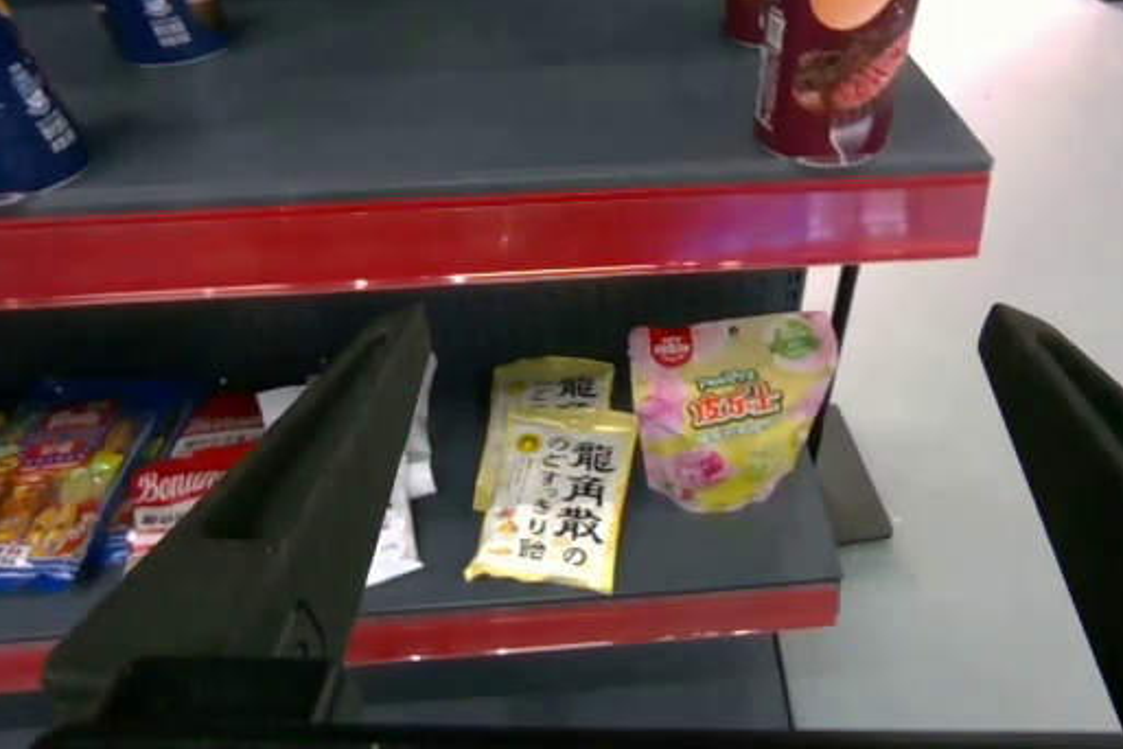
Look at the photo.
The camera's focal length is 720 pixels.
40 centimetres of clearance, enough for the pink-green pouch?
=> yes
Between the pink-green pouch and the maroon can, which is further from where the shot was taken? Reply in plain English.
=> Of the maroon can and the pink-green pouch, the more distant from the viewpoint is the pink-green pouch.
In the actual world, the pink-green pouch is how far from the maroon can (cm)? Reply in plain English.
=> Straight-line distance, the pink-green pouch to the maroon can: 36.1 centimetres.
